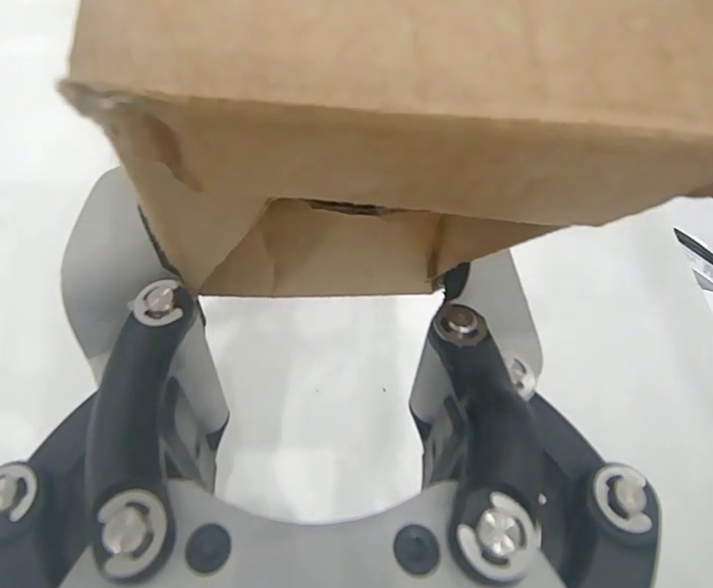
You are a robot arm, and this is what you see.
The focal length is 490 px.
Point (x=131, y=458) has a depth from the camera of 6.8cm.
A string stretched from point (x=357, y=356) to point (x=105, y=296) would measure 13.9cm.
For point (x=105, y=296) versus point (x=450, y=190), the deeper object is point (x=105, y=296).
Between point (x=131, y=458) and point (x=582, y=342), the distance is 23.3cm.
Point (x=501, y=486) is at a depth of 6.9cm.
